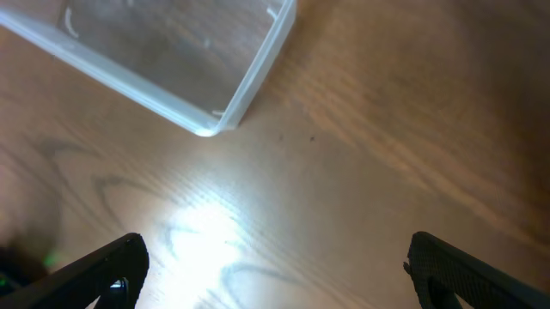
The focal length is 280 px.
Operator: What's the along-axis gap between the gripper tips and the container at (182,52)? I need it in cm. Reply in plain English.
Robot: Approximately 30.7 centimeters.
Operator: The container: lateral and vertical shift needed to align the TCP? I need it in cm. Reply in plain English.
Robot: You'd go 11.8 centimeters left and 4.0 centimeters up.
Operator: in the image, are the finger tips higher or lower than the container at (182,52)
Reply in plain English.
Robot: The finger tips are lower in the image.
